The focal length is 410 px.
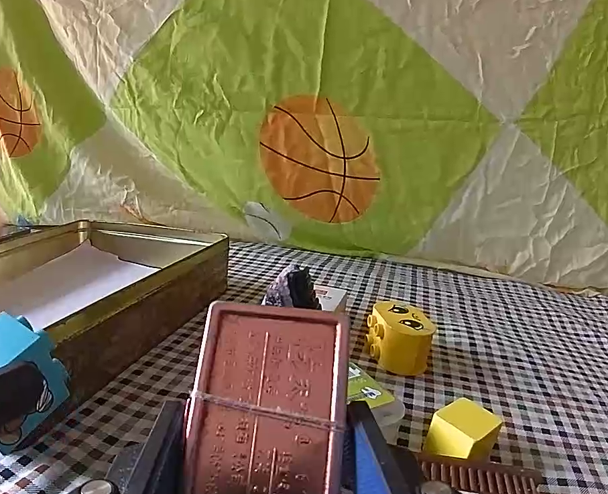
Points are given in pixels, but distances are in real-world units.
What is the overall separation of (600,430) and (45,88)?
0.78m

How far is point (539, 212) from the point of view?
18.81 inches

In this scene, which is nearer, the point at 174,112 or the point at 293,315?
the point at 293,315

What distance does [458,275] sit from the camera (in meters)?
0.52

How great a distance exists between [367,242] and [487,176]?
0.591ft

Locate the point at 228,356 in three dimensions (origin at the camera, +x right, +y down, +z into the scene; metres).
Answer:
(-0.021, 0.030, 0.108)

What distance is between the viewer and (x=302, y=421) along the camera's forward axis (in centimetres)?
9.9

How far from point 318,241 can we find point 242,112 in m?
0.19

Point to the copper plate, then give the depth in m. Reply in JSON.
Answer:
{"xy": [263, 431], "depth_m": 0.096}

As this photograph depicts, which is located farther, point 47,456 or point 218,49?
point 218,49

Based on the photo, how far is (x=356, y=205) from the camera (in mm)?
510

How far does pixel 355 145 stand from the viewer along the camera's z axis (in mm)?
495

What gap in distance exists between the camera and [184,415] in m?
0.10

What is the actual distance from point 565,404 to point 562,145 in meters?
0.36

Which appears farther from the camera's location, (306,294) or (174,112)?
(174,112)

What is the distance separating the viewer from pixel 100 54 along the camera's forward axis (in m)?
0.50

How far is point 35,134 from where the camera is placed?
0.55 meters

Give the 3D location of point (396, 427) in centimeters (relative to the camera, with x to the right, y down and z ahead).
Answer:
(4.7, 8.7, 18.6)
